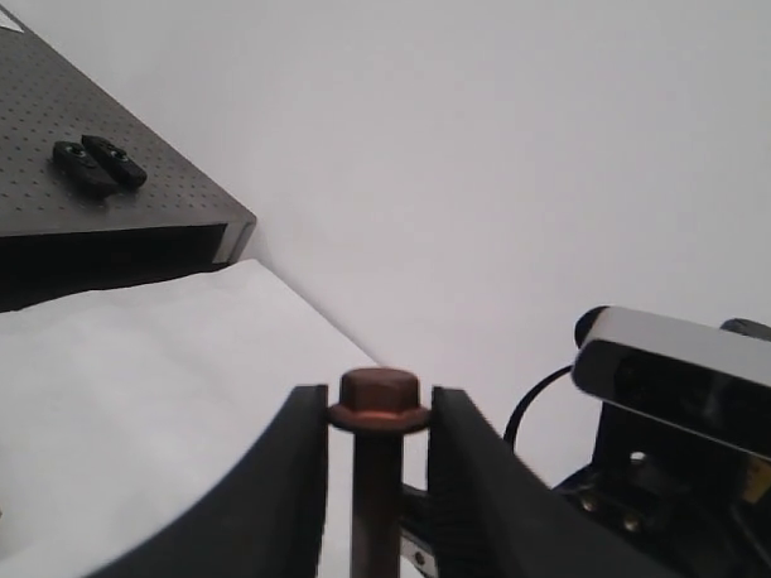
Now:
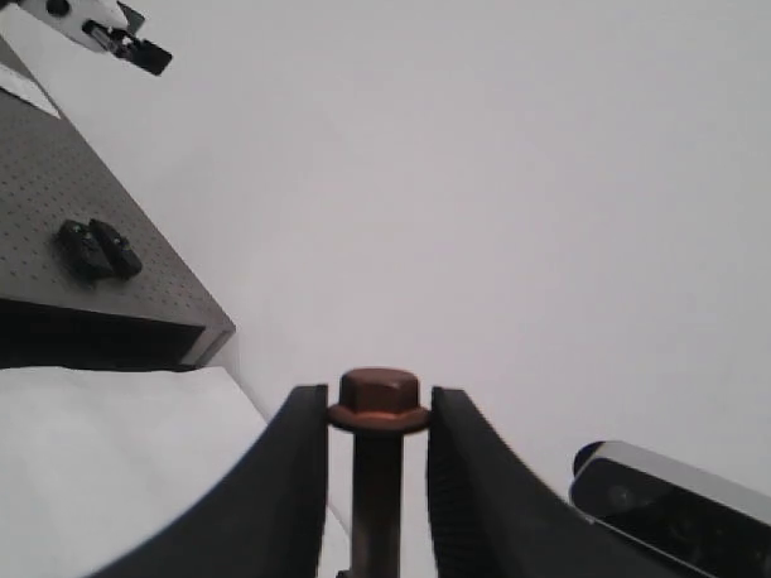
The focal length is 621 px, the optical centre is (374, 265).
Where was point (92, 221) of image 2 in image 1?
[84, 138]
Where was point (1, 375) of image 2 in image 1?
[38, 309]
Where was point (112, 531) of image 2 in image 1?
[183, 431]
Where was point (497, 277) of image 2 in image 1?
[513, 111]
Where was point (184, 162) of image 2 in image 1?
[161, 53]
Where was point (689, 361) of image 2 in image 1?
[730, 161]
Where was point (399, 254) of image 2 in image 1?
[405, 108]
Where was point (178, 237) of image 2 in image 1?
[177, 136]
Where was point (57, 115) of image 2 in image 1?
[19, 29]
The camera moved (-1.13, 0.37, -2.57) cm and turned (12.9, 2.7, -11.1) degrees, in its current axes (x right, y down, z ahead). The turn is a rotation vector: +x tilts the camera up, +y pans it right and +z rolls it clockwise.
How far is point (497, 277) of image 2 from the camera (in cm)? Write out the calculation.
In image 1: (513, 111)
Lens distortion: small
With the camera's turn undone = (513, 111) rotated by (-12.9, -2.7, 11.1) degrees = (492, 279)
Shift in x = 492 - 497 = -5 px, too small to triangulate
Estimated depth ~ 73.9 cm
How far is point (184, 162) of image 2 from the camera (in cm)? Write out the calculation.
In image 1: (161, 53)
Lens distortion: small
With the camera's turn undone = (161, 53) rotated by (-12.9, -2.7, 11.1) degrees = (171, 160)
Shift in x = 171 - 184 = -13 px
Pixels from centre = 171 - 374 = -203 px
Depth = (focal length * move right - pixels from centre * move ahead) / shift = (621 * (-1.13) - (-203) * (-2.57)) / (-13) = (-701.73 - 521.71) / (-13) = -1223.44 / (-13) = 94.1 cm
